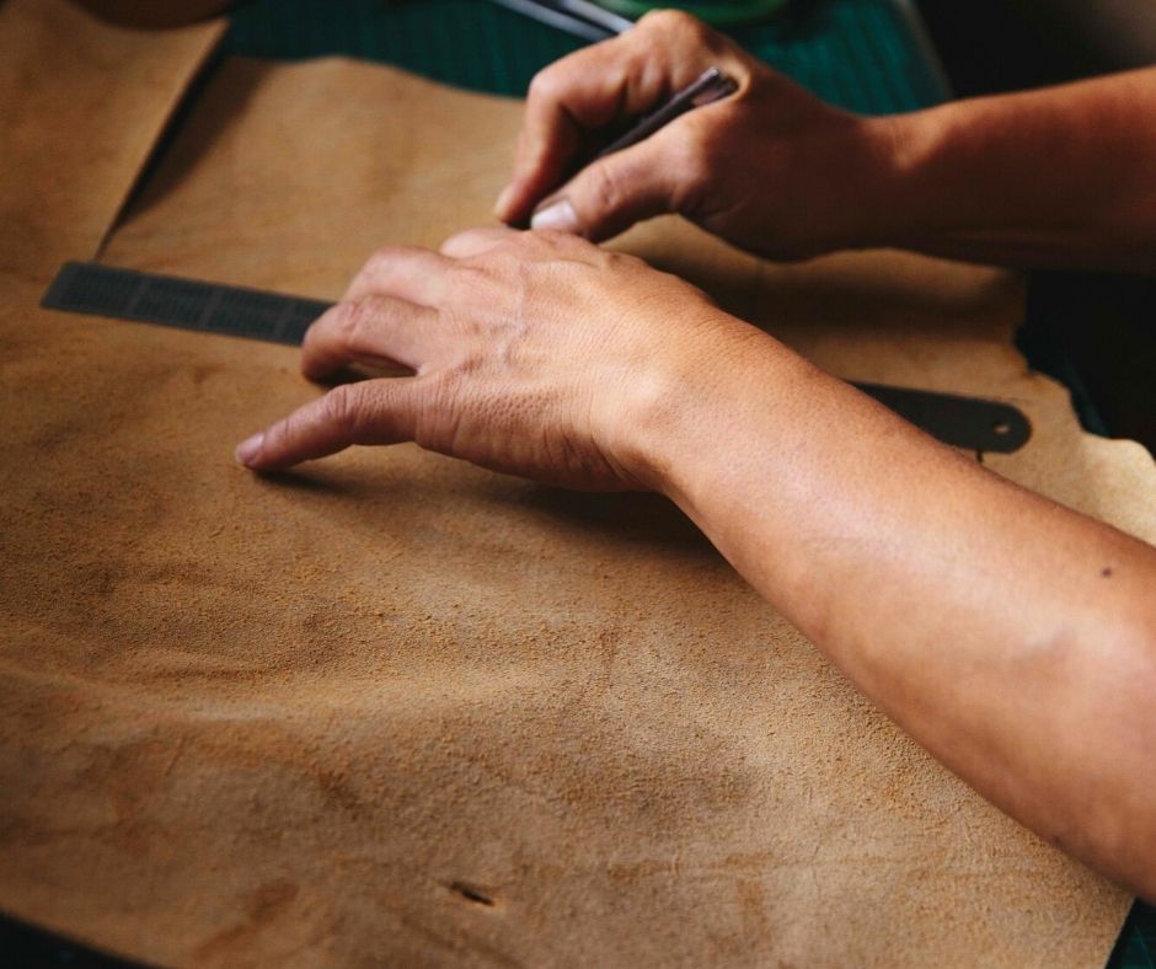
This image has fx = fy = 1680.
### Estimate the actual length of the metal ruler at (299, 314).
12.6 inches

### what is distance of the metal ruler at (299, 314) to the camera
21.6 inches

